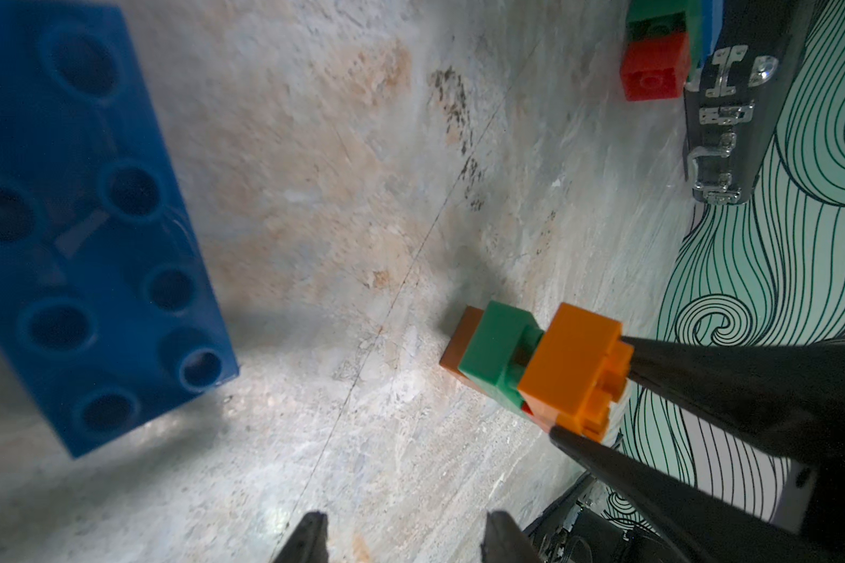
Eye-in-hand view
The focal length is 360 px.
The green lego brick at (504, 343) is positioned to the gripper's right.
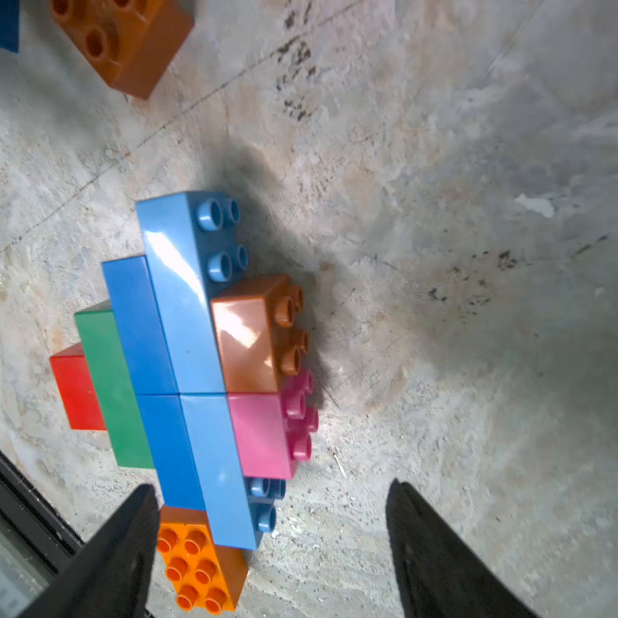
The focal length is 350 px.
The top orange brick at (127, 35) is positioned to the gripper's left.
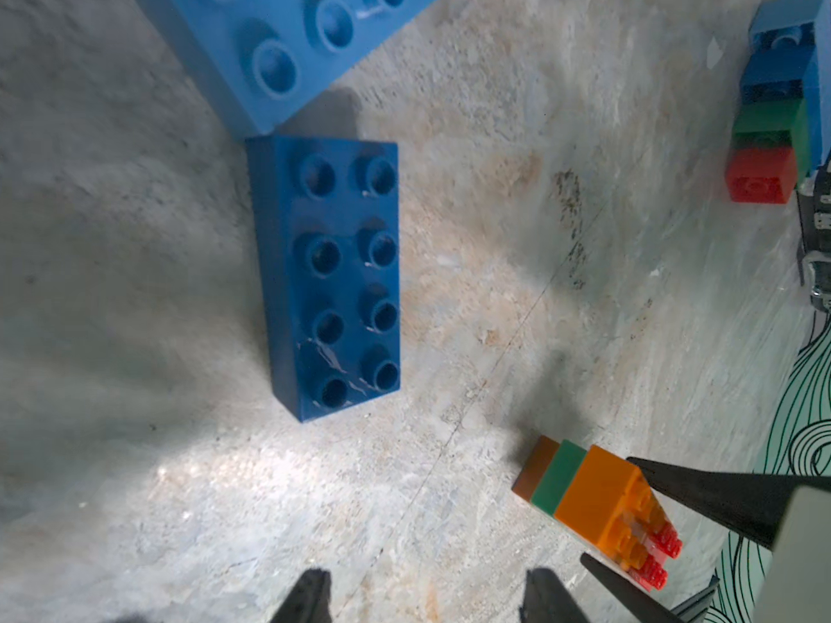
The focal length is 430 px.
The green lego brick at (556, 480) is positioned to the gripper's right.
